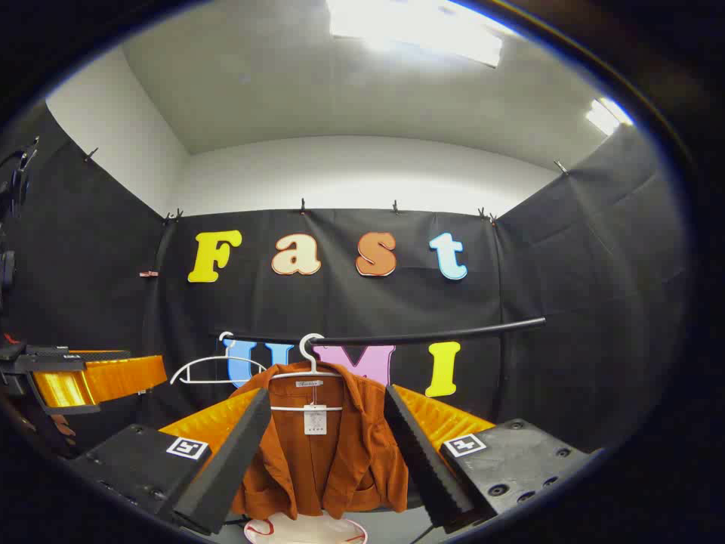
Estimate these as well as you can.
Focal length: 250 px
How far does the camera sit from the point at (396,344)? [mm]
I'd say 385 millimetres.
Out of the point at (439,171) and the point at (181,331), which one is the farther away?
That would be the point at (439,171).
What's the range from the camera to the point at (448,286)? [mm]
Looks like 1148 millimetres.
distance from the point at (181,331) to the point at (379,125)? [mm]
Estimated: 2523 millimetres.
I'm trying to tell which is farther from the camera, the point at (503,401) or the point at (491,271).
The point at (491,271) is the farther one.
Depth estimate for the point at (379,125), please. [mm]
The camera is 2007 millimetres from the point at (379,125).
